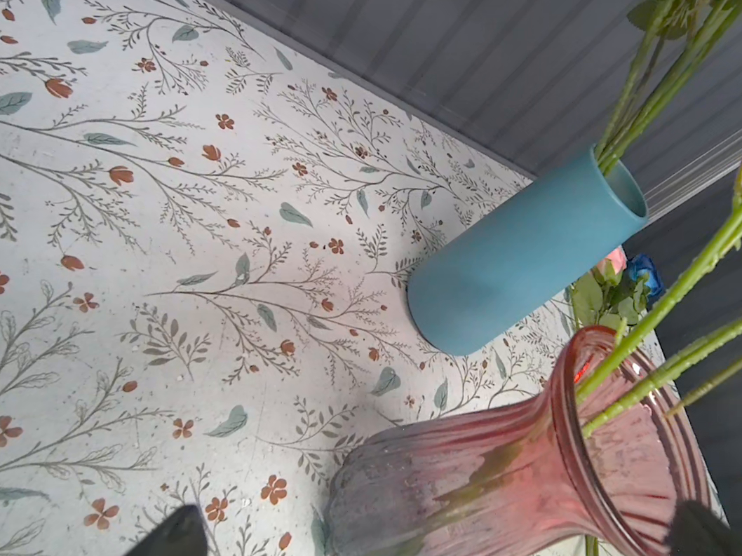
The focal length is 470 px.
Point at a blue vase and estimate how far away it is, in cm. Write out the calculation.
Pixel: (522, 253)
Edge pixels: (417, 329), (632, 176)
Size in the image = sqrt((632 - 417)^2 + (329 - 176)^2) = 264 px
Real size: about 22.4 cm
Depth = focal length * real size / size in the image = 470 * 22.4 / 264 = 39.9 cm
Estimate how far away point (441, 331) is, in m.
0.44
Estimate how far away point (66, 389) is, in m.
0.26
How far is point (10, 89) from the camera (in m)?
0.32
